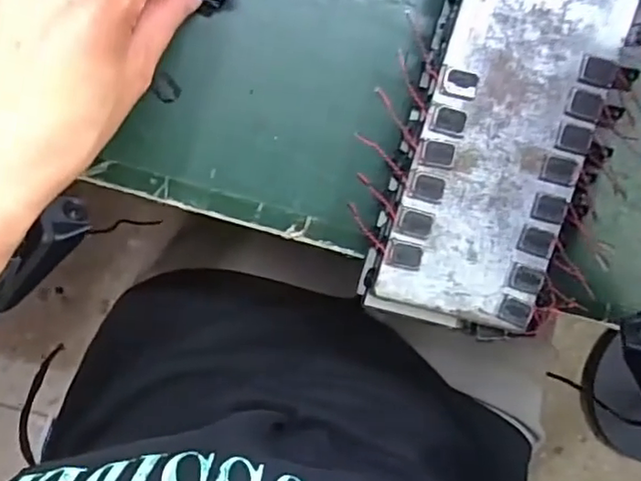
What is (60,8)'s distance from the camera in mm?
213

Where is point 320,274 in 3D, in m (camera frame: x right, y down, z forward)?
(-0.001, 0.025, 0.457)

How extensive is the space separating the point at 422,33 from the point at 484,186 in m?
0.082

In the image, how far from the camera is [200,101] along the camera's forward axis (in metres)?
0.308

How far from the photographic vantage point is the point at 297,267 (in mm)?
464

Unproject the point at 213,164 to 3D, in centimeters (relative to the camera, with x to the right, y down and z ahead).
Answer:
(-5.4, -3.8, 31.4)

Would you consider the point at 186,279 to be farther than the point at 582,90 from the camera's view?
Yes

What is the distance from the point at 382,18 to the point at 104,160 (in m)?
0.155

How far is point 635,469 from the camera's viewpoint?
1096 millimetres

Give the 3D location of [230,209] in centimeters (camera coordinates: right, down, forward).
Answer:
(-4.6, -1.6, 31.8)

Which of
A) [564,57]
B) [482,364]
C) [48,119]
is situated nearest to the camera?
[48,119]

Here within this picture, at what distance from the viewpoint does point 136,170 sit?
30.9cm

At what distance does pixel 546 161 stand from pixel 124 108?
0.639ft

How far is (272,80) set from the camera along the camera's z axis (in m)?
0.315

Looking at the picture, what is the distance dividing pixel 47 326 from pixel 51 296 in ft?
0.160

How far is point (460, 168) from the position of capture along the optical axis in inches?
11.95

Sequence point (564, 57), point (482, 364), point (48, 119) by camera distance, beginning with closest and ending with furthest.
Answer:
point (48, 119), point (564, 57), point (482, 364)

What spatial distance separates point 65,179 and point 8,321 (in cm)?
88.6

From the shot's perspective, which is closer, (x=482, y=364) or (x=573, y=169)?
(x=573, y=169)

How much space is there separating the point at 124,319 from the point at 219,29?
9.95 inches

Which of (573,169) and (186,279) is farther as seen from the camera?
(186,279)

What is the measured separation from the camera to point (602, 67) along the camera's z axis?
30.3 cm

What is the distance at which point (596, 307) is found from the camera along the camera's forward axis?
36.0 cm
